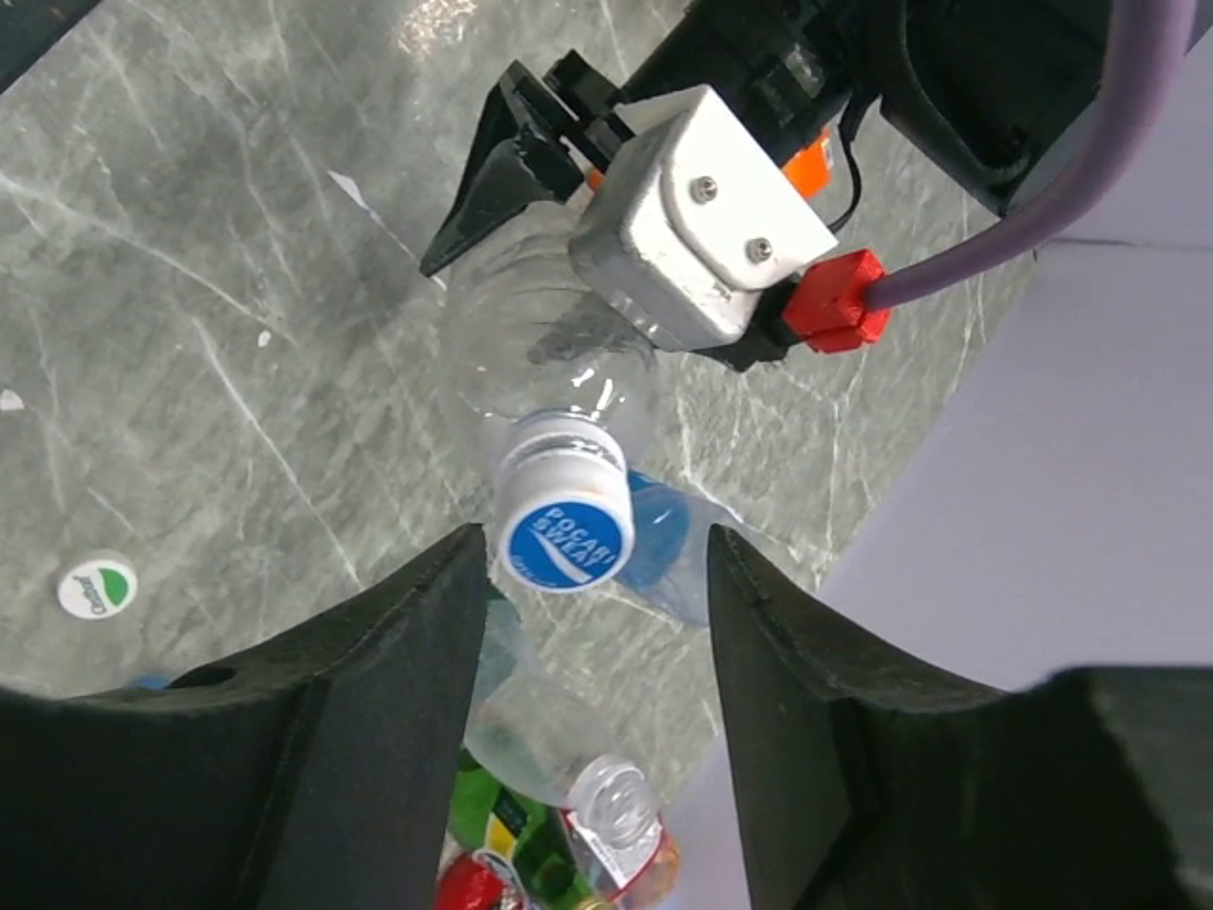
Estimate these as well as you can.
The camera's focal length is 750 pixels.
How far off is the blue label seen at x=565, y=545 from whoever took this picture? (Unit: cm) 15.8
distance from the blue label seen at x=565, y=545 to the green-labelled bottle seen at x=499, y=825? (Unit: cm) 33.9
I'm curious how wide the blue label seen at x=565, y=545 is. (Unit: cm) 2.4
